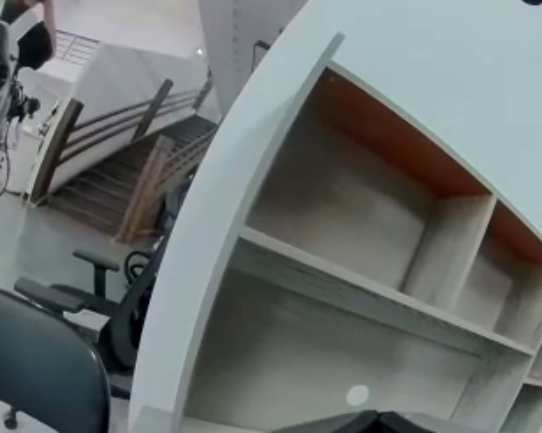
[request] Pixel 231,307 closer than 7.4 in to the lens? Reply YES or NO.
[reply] NO
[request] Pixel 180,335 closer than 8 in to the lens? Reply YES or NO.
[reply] NO
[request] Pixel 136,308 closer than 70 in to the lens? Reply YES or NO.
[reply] YES
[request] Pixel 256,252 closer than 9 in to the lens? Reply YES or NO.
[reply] NO
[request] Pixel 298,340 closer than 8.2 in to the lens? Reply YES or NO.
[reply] NO
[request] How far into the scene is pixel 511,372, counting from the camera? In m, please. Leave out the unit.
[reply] 0.339
